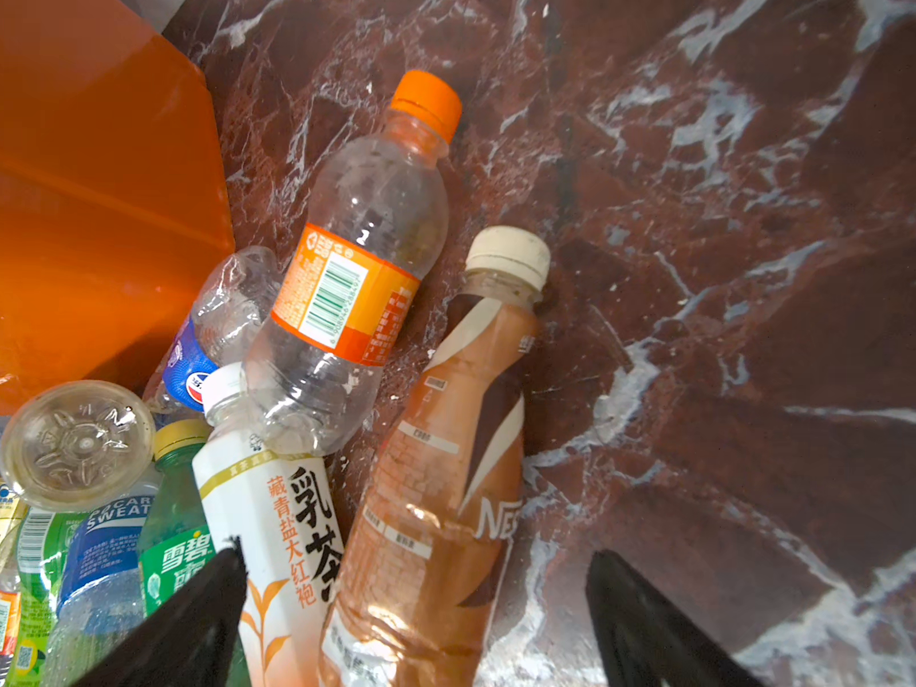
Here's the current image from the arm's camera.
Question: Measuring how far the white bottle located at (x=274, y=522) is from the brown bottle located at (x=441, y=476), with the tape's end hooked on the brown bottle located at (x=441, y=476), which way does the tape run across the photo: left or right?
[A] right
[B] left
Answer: B

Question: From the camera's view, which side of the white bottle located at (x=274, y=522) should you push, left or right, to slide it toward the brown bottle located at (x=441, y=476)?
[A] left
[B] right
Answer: A

